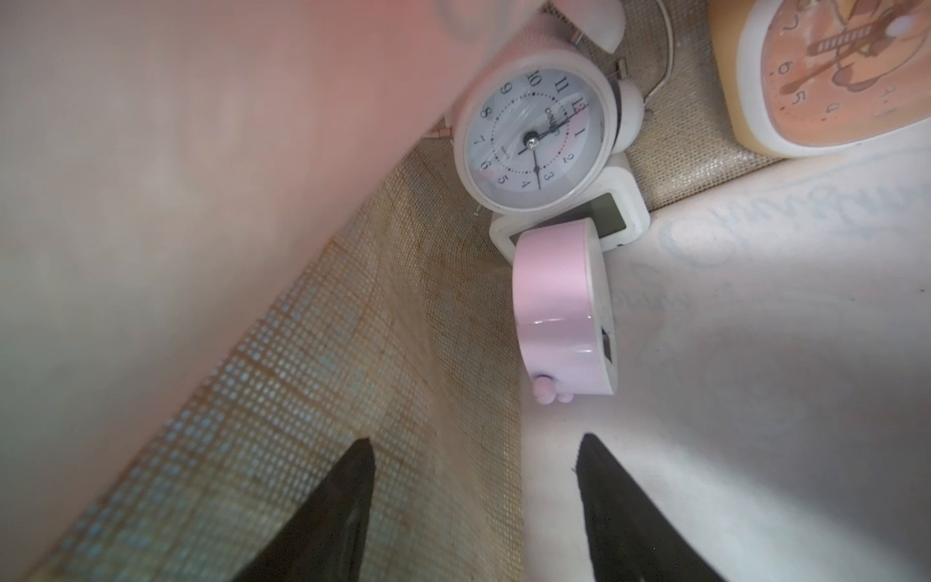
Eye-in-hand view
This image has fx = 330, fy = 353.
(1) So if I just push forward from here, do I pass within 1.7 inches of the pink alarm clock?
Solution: nope
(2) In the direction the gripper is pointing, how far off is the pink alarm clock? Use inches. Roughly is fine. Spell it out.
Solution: three inches
